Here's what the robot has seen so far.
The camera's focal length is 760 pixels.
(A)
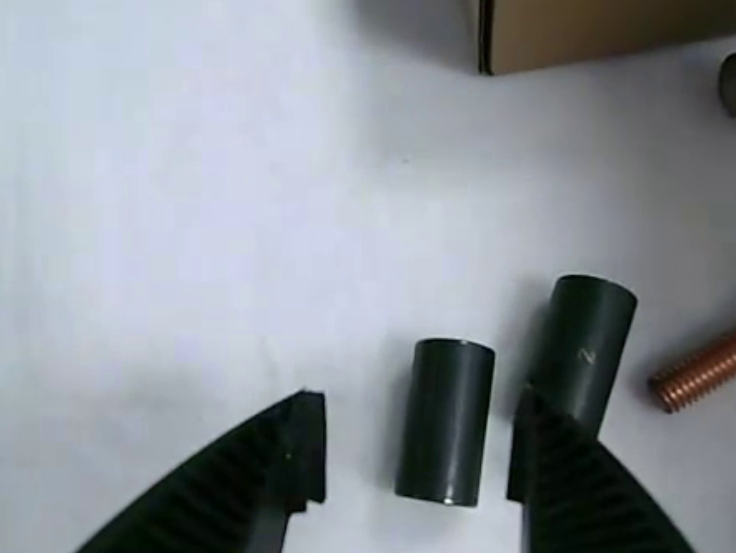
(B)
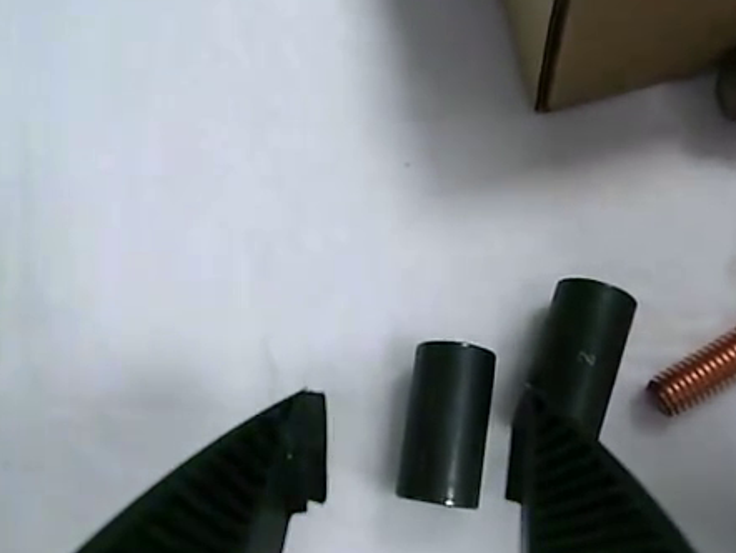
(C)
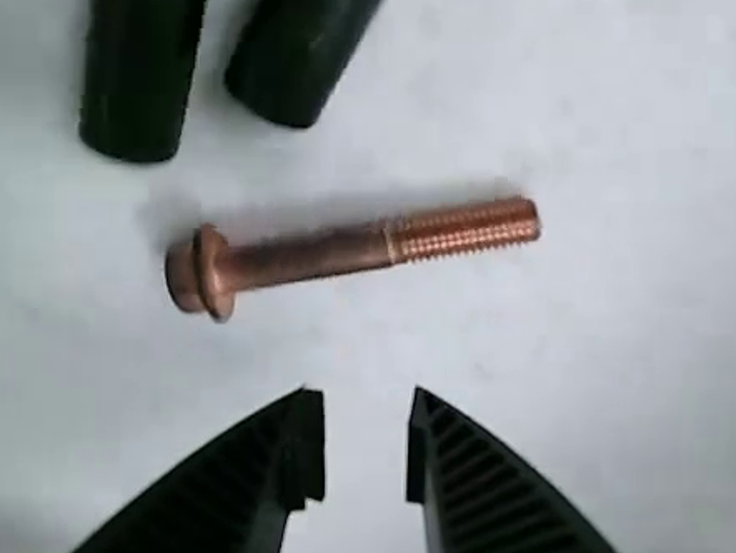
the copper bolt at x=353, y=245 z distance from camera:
0.151m.
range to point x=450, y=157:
0.143m.
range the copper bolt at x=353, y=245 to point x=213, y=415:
0.071m.
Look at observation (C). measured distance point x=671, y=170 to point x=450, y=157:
0.040m.
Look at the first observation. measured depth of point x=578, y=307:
0.158m.
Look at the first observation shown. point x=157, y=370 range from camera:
0.177m.
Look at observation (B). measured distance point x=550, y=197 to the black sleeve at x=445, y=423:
0.062m.
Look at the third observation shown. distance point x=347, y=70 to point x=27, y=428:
0.138m.
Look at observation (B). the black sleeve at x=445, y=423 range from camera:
0.155m.
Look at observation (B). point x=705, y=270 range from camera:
0.174m.
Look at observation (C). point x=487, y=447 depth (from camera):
0.115m.
